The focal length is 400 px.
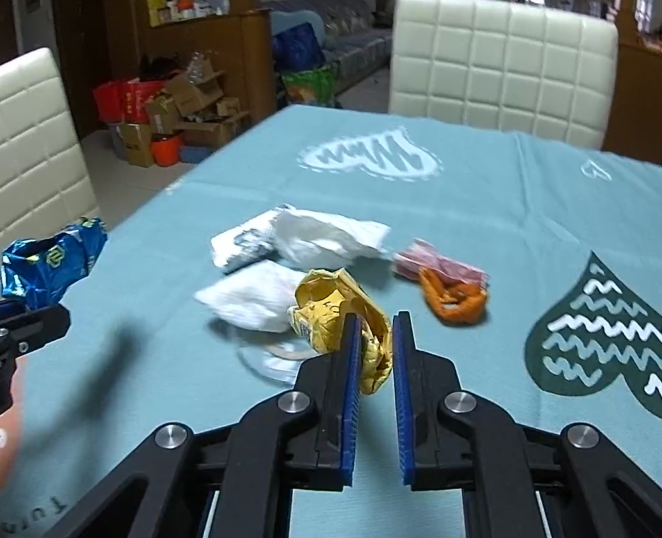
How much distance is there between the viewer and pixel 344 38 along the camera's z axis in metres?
3.701

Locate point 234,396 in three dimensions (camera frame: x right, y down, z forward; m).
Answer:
(-0.058, 0.075, 0.221)

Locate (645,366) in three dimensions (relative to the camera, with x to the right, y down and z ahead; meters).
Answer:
(0.210, 0.073, 0.200)

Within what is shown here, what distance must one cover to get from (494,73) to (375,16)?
5417 mm

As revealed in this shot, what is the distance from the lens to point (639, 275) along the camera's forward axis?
0.267m

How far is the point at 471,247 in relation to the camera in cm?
31.3

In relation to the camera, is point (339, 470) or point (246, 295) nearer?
point (339, 470)

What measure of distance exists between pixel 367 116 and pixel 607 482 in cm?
58.5

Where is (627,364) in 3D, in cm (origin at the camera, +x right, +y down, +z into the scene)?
(19.4, 7.0, 20.5)

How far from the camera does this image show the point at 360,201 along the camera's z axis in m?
0.378

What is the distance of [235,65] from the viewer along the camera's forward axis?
6.767 ft

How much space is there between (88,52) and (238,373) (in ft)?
12.492

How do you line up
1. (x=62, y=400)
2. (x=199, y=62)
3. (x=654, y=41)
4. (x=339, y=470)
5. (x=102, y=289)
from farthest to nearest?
(x=199, y=62) → (x=654, y=41) → (x=102, y=289) → (x=62, y=400) → (x=339, y=470)

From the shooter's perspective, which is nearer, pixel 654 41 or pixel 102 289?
pixel 102 289

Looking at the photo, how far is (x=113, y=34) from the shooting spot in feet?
6.882

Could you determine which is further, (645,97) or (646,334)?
(645,97)

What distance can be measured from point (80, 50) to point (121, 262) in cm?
362.3

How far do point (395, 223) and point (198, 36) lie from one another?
2.326 m

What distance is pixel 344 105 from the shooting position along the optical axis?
2.961 meters

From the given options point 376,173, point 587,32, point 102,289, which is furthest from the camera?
point 587,32

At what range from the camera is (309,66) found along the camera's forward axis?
8.192 feet

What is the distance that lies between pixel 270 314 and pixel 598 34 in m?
0.650

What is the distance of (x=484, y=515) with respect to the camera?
50 millimetres
